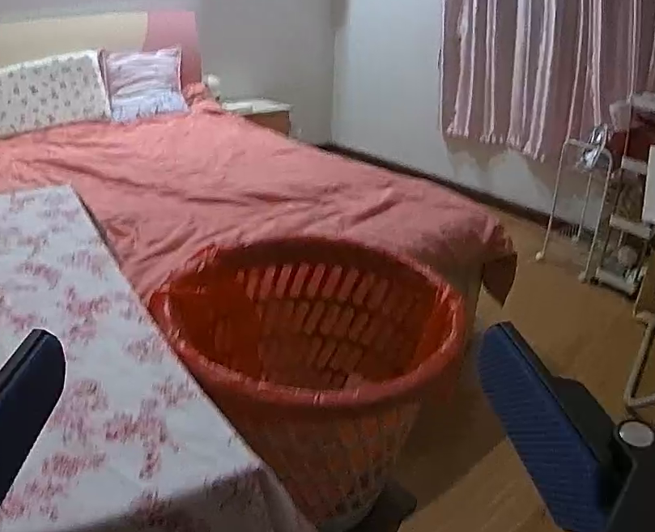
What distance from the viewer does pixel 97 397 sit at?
302mm

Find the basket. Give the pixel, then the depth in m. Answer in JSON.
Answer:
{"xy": [316, 334], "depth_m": 0.600}

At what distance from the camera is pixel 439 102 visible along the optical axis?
2.768 metres

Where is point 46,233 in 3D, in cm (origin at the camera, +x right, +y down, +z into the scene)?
(-32.1, -2.9, 51.5)

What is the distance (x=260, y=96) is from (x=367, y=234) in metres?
2.172

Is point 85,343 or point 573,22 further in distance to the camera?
point 573,22

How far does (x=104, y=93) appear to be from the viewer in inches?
85.29

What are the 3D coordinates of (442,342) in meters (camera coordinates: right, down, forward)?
(0.100, 0.068, 0.430)

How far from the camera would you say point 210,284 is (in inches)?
19.16

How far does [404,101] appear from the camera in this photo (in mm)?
3010

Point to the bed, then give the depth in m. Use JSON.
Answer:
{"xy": [259, 180], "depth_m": 1.531}

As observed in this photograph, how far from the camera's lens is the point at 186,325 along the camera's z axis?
43.1 cm

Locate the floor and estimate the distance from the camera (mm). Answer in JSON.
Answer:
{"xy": [542, 325], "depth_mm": 1669}

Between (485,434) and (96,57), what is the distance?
2.337 meters

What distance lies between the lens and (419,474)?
3.561 feet

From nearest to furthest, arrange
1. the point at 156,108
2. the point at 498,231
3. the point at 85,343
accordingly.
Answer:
the point at 85,343 → the point at 498,231 → the point at 156,108

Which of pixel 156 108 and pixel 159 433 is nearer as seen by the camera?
pixel 159 433

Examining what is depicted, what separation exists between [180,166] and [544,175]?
6.007ft

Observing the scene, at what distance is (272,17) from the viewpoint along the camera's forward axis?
2.891 meters

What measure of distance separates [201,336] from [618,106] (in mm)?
1814
